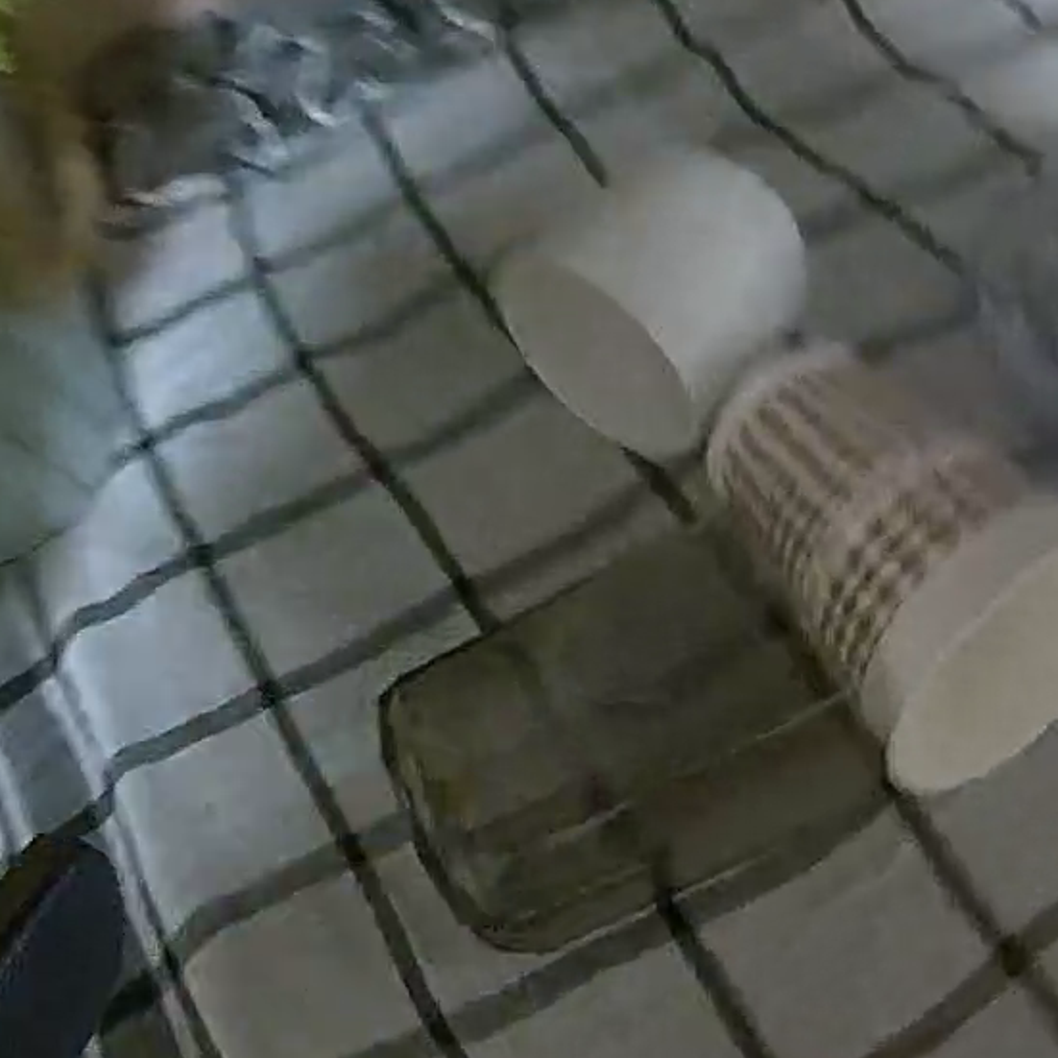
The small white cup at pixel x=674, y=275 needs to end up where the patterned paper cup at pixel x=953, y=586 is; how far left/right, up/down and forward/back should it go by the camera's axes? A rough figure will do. 50 millimetres to the right / 72 millimetres down / 65 millimetres back
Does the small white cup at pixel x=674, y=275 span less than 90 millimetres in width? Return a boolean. true
